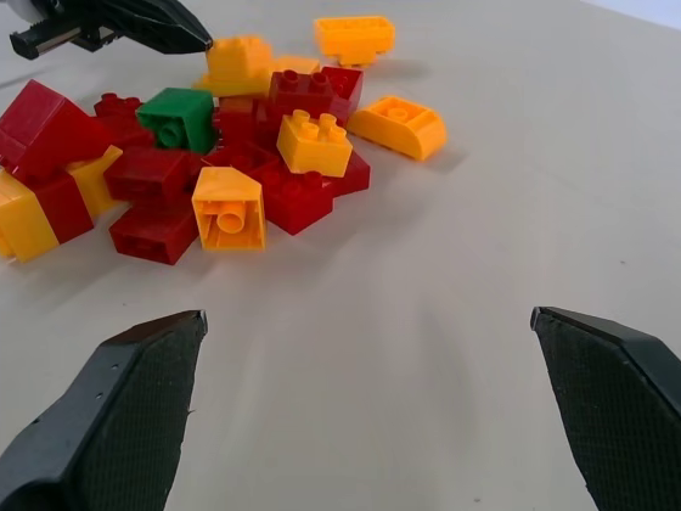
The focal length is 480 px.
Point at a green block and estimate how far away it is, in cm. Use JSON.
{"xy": [178, 114], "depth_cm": 25.3}
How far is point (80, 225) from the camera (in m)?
0.228
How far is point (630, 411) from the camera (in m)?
0.070
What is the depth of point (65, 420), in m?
0.061
